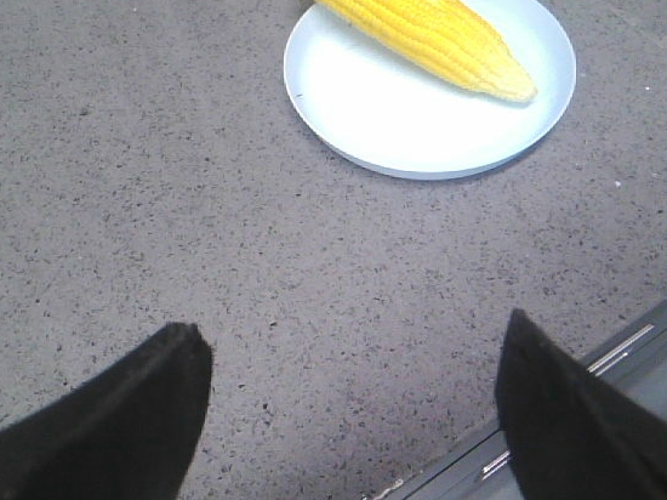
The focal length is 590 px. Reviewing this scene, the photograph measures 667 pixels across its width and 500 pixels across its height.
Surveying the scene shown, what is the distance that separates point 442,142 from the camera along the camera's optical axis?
0.356 meters

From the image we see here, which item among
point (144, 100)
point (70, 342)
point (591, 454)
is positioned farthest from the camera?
point (144, 100)

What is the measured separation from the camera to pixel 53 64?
42.0 centimetres

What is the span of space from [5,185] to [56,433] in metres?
0.340

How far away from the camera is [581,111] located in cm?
36.6

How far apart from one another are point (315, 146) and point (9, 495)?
1.037 ft

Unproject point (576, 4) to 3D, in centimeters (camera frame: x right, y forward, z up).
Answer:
(17.3, 41.6, 17.5)

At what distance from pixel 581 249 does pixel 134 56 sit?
0.321 meters

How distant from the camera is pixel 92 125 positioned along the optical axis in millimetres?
388

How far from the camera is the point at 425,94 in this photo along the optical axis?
378 millimetres

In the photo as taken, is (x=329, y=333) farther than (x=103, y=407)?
Yes

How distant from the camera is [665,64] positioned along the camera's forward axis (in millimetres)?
381

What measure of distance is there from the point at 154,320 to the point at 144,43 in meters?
0.218

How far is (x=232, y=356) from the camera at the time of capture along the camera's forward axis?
0.991 ft

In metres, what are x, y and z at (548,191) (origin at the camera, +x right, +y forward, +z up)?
(0.124, 0.338, 0.034)

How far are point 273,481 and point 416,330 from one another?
97mm

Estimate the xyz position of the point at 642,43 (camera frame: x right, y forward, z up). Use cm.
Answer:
(20.8, 39.2, 13.9)

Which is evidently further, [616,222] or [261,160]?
[261,160]

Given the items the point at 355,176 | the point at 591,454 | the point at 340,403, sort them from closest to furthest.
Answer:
the point at 591,454 → the point at 340,403 → the point at 355,176

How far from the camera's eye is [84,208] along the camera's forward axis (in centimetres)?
35.5

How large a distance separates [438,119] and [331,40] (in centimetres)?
9.7

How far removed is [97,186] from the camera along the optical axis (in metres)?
0.362

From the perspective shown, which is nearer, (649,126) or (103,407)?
(103,407)
